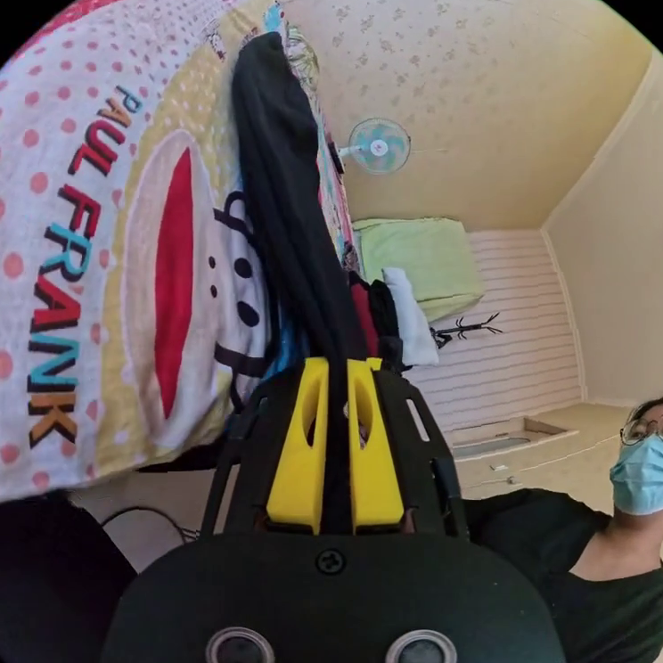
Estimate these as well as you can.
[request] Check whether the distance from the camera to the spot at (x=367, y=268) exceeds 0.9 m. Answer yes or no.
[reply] Yes.
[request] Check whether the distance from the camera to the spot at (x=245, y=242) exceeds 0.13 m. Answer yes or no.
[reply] Yes.
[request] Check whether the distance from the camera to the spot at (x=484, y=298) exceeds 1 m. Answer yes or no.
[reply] Yes.
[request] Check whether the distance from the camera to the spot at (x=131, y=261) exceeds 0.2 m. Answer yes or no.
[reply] No.
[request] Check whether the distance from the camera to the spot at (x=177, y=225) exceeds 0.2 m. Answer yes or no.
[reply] No.
